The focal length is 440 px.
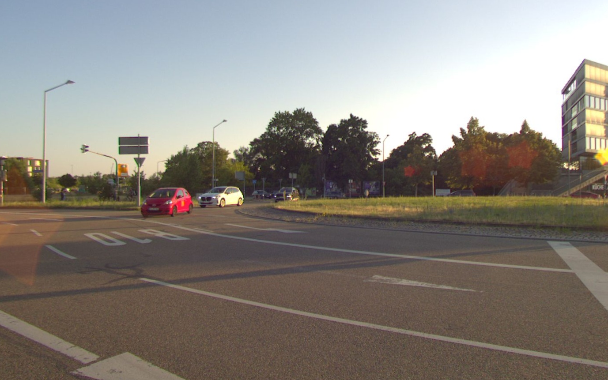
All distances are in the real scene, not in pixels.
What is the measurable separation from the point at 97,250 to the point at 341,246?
18.5 ft

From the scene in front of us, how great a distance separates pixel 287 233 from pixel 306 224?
2.94m

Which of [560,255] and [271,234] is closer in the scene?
[560,255]

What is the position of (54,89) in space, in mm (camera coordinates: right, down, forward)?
(-20955, -8250, 38271)

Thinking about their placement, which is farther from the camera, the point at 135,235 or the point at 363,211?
the point at 363,211

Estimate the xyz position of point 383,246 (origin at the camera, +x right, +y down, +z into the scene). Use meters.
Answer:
(1.87, 1.29, 10.31)

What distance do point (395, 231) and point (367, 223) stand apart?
2038mm

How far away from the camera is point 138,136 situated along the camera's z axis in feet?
102

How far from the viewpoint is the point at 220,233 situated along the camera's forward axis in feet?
46.1

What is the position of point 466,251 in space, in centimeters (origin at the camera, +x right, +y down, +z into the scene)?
(346, 127, 924)

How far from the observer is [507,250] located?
9.31 meters

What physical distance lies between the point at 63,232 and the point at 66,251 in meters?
5.65

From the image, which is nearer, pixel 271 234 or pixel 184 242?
pixel 184 242

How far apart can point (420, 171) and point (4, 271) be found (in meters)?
67.3

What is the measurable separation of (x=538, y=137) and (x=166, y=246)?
68.8m

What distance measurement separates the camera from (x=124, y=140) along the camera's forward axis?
31.2m

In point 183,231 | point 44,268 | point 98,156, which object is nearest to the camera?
point 44,268

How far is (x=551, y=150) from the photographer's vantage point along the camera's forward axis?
66940mm

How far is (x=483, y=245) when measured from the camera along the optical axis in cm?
1012

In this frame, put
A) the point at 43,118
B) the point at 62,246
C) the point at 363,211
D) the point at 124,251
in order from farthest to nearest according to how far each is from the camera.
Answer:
the point at 43,118 > the point at 363,211 > the point at 62,246 > the point at 124,251

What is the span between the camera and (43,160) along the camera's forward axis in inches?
1519

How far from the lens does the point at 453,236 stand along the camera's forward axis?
1210 centimetres

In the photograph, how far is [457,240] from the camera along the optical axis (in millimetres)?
11036
